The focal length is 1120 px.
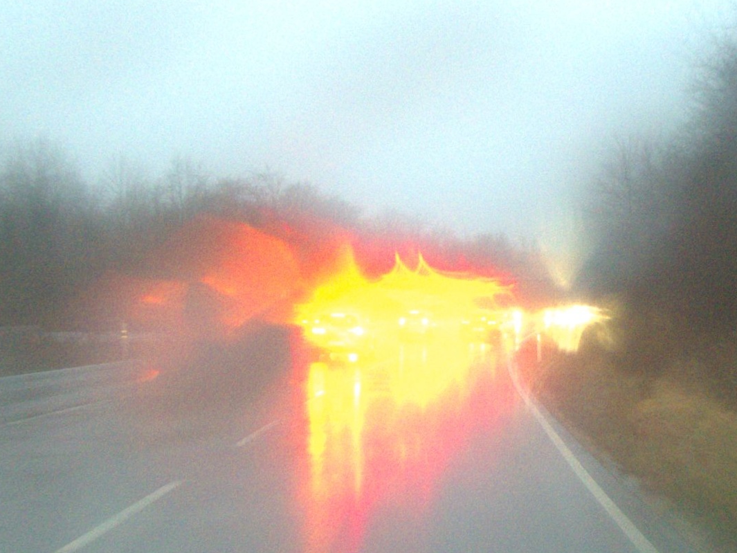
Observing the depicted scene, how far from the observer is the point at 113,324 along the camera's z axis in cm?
3590

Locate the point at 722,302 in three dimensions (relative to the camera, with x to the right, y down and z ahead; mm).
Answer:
(9959, 677, 30774)

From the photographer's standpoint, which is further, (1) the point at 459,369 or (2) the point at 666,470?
(1) the point at 459,369

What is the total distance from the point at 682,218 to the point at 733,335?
27.6ft

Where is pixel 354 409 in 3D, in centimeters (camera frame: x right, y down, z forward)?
(-43, 398, 3524)

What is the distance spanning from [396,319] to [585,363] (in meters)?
26.5

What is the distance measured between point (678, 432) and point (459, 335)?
32.0m

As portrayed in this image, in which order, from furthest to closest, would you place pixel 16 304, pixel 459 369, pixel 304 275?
pixel 304 275
pixel 459 369
pixel 16 304

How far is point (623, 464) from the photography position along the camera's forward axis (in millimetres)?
12332

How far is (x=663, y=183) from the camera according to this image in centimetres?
3262

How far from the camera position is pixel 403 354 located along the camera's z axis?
2333 inches

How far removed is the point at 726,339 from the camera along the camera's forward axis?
83.1ft

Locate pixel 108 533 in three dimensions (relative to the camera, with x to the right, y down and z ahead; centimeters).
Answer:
(-185, 175, 815)

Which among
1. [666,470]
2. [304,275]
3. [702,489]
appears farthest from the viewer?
[304,275]

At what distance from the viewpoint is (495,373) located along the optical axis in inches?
1840

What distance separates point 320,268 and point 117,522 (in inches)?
2634

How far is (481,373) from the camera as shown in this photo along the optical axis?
153 feet

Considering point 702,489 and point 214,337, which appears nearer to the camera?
point 702,489

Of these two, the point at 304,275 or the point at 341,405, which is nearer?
the point at 341,405

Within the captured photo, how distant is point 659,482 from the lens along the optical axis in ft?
35.8

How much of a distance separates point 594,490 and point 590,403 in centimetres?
1040

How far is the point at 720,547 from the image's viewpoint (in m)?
8.04

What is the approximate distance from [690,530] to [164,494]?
4456 millimetres
